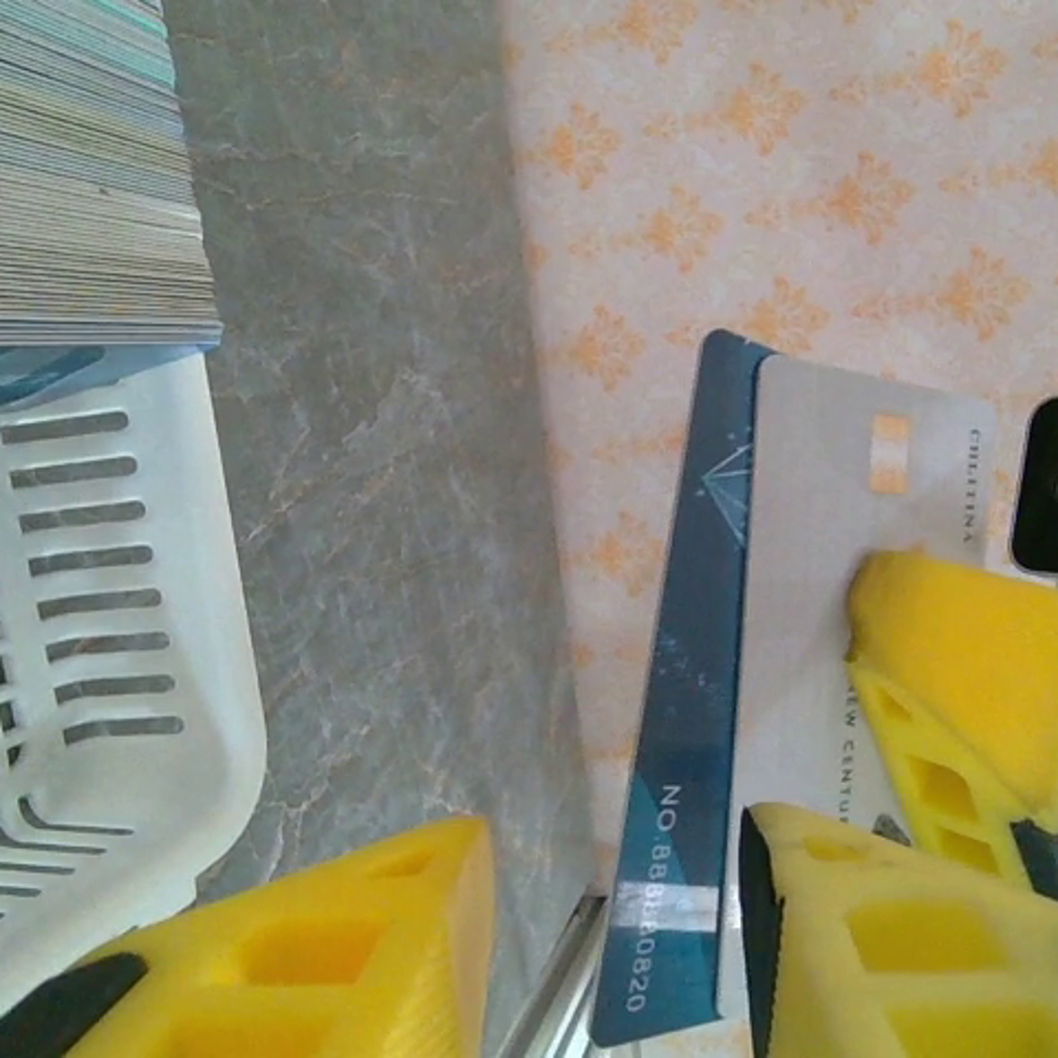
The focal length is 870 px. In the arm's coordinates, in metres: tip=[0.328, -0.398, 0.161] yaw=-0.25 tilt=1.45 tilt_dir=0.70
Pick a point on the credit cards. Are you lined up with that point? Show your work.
Credit cards: pixel (805, 530)
Where the gripper would land, going straight down: left of the image
Gap right in the image ~ 0.004 m
Gap up in the image ~ 0.039 m
Image right, in the arm's axes = (cos(yaw), sin(yaw)) = (cos(-0.25), sin(-0.25)) = (0.969, -0.247)
Image up, in the arm's axes = (-sin(yaw), cos(yaw)) = (0.247, 0.969)
Move = gap right * image right + gap up * image up = 0.004 * (0.969, -0.247) + 0.039 * (0.247, 0.969) = (0.014, 0.037) m
Target = tip + move = (0.328, -0.398) + (0.014, 0.037) = (0.342, -0.361) m
Distance to move = sqrt(0.014**2 + 0.037**2) = 0.040 m
Lined up (within 0.02 m)? 0.040 >= 0.02, so no
